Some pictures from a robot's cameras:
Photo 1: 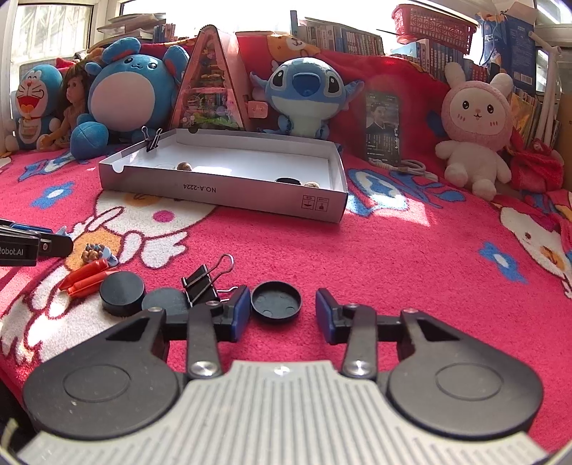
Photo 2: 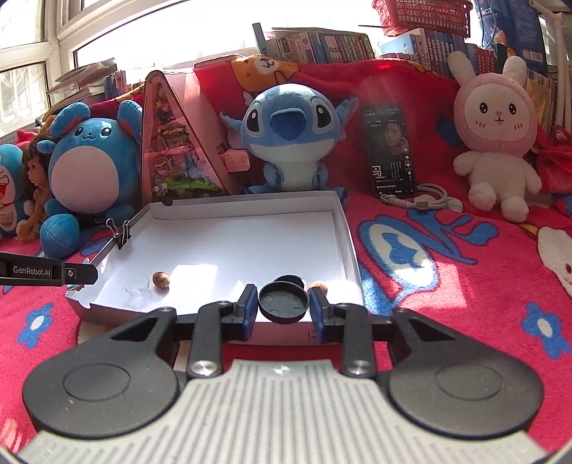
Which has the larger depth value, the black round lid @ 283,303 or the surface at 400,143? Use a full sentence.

Between the black round lid @ 283,303 and the surface at 400,143, the more distant from the lens is the surface at 400,143.

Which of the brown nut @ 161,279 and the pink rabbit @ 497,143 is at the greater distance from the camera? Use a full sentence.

Between the pink rabbit @ 497,143 and the brown nut @ 161,279, the one that lies farther from the camera is the pink rabbit.

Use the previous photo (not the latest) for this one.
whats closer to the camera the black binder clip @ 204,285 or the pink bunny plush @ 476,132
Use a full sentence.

Between the black binder clip @ 204,285 and the pink bunny plush @ 476,132, the one that comes first in depth is the black binder clip.

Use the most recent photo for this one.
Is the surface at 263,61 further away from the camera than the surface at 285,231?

yep

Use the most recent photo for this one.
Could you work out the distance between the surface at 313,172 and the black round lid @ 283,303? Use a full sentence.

The surface at 313,172 and the black round lid @ 283,303 are 27.8 cm apart.

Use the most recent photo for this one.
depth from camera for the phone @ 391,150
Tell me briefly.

The phone @ 391,150 sits 41.8 cm from the camera.

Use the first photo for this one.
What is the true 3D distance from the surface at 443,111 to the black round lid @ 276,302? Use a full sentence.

distance from the surface at 443,111 to the black round lid @ 276,302 is roughly 54.7 cm

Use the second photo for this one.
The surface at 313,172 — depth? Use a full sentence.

Relative to the camera, the surface at 313,172 sits at a depth of 39.1 cm.

